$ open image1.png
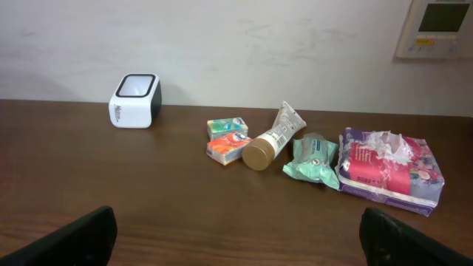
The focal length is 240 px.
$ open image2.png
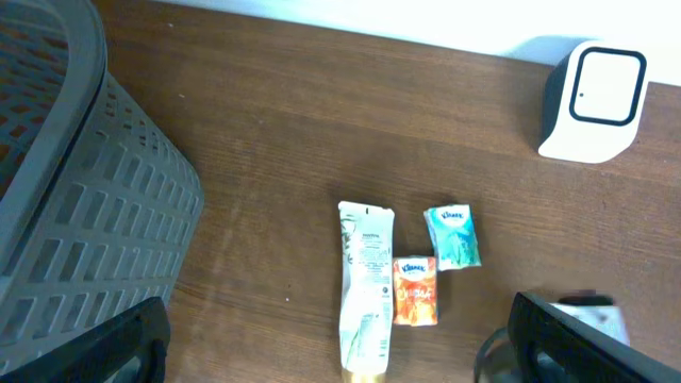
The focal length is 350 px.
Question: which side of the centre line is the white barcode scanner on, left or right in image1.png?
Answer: Left.

